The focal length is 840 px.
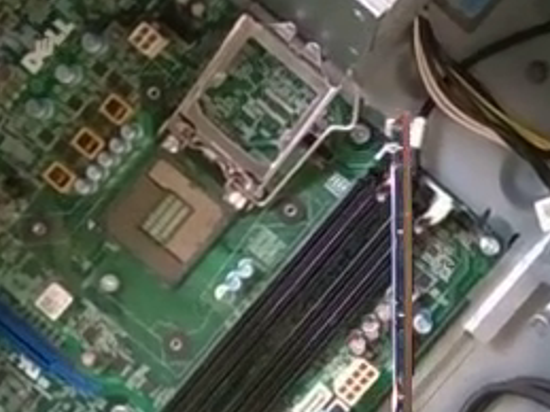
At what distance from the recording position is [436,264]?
0.35m

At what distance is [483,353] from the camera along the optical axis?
14.40 inches

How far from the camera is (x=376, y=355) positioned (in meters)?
0.35

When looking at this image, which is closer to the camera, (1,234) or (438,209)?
(438,209)

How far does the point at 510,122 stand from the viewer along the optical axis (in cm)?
34.8

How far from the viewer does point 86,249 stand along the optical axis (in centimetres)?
36.1

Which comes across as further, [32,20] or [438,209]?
[32,20]

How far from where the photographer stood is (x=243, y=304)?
35.7 cm

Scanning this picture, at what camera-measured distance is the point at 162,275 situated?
355mm

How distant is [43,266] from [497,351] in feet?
0.66

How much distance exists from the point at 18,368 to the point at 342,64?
0.617 ft

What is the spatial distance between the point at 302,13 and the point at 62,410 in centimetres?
19.7

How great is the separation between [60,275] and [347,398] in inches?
5.17

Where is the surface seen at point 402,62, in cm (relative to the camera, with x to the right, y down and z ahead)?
(5.5, -6.1, 35.6)

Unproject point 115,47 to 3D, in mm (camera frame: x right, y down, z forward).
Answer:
(-65, -65, 356)

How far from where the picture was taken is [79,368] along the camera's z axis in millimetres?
363

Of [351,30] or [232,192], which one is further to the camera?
[232,192]
